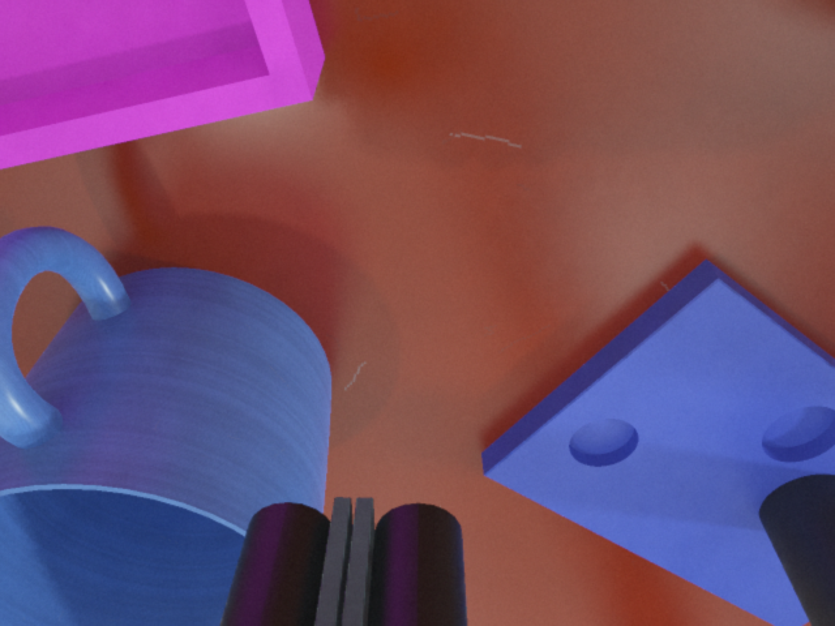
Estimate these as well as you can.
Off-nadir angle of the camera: 36 degrees
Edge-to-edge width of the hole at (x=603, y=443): 0.022 m
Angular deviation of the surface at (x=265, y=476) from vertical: 0 degrees
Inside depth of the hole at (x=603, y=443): 0.005 m
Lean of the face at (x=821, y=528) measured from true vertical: 0 degrees
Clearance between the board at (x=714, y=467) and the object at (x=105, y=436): 0.054 m
